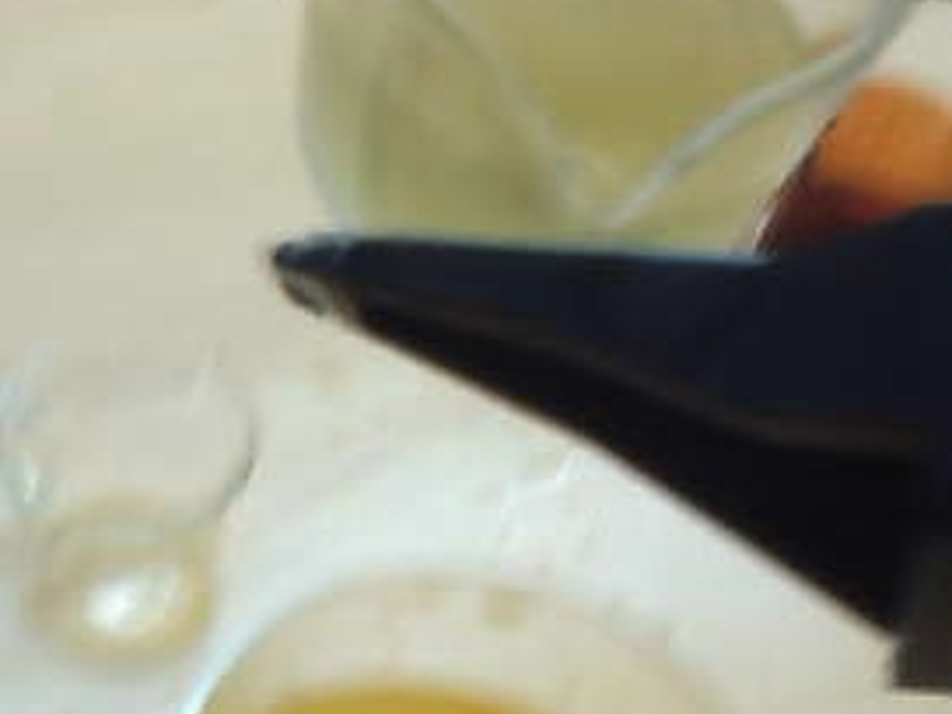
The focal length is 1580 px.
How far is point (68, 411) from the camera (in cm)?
43.9
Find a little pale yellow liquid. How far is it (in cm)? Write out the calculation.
Position in the image: (516, 47)
Edge pixels: (307, 46), (800, 66)
Apparent size = √((800 - 307)² + (66 - 46)²) = 493 px
Real size ≈ 5.2 cm
Distance = focal length · real size / apparent size = 1580 · 5.2 / 493 = 16.7 cm
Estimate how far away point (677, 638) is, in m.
0.427
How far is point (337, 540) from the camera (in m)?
0.428
